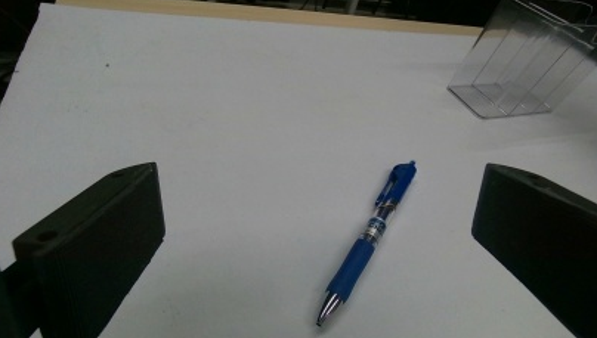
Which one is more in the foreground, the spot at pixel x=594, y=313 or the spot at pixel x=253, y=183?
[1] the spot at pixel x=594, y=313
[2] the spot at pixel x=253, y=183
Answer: [1] the spot at pixel x=594, y=313
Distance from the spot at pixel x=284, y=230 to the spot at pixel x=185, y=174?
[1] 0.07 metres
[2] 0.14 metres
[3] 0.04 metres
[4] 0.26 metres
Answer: [1] 0.07 metres
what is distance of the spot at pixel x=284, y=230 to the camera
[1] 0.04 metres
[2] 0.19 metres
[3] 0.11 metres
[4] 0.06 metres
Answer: [2] 0.19 metres
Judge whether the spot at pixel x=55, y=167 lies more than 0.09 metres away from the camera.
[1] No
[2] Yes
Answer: [2] Yes
